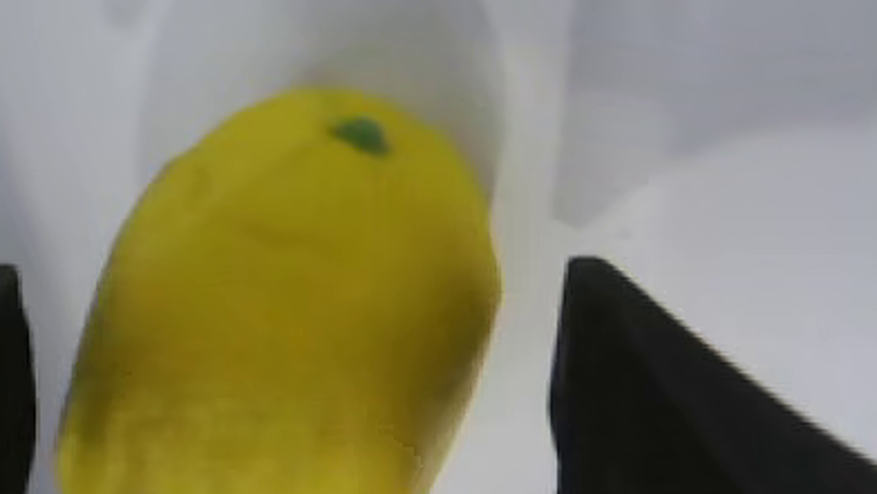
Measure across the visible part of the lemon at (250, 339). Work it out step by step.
Actual span ≈ 4.3 cm
Opposite edges: (103, 276), (452, 426)
Span in the image = √((452 - 103)² + (426 - 276)²) = 380 px
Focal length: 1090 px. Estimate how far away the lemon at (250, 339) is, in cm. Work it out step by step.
Depth = focal length · actual span / span in the image = 1090 · 4.3 / 380 = 12.3 cm
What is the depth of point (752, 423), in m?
0.085
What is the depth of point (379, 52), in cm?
14.8
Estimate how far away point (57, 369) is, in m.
0.191
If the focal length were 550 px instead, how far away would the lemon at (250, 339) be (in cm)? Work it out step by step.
Depth = focal length · actual span / span in the image = 550 · 4.3 / 380 = 6.2 cm
